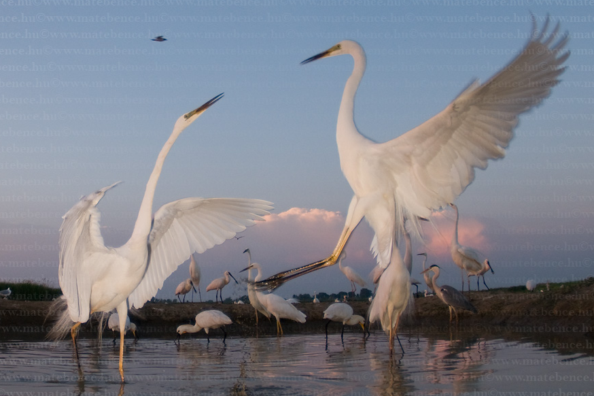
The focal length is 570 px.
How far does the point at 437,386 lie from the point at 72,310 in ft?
14.9

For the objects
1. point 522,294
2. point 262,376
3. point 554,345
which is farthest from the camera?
point 522,294

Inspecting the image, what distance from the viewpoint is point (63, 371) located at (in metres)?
8.01

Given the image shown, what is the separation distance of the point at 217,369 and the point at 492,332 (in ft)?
22.7

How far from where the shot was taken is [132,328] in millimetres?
12644

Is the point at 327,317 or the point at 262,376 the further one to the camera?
the point at 327,317

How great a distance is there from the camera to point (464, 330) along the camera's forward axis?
534 inches

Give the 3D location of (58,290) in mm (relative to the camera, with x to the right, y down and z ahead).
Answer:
(-7576, 2951, 18222)

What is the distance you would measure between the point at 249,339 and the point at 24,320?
549cm

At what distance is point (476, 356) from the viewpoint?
28.8 ft

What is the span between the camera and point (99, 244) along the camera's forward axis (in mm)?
6950

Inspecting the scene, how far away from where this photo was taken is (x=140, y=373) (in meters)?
8.00

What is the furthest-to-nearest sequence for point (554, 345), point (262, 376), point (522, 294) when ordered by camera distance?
point (522, 294) > point (554, 345) > point (262, 376)

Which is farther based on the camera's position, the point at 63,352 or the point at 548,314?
the point at 548,314

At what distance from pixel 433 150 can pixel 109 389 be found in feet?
15.1

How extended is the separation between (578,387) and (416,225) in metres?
2.36

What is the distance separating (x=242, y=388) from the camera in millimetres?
6632

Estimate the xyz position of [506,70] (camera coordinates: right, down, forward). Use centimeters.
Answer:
(199, -121, 545)

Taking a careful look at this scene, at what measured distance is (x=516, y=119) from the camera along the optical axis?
5.75m

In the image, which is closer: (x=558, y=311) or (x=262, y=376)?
(x=262, y=376)

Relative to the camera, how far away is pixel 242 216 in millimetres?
8250

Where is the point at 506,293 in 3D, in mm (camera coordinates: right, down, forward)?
(5497, 2503, 15018)

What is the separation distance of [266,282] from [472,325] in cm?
971
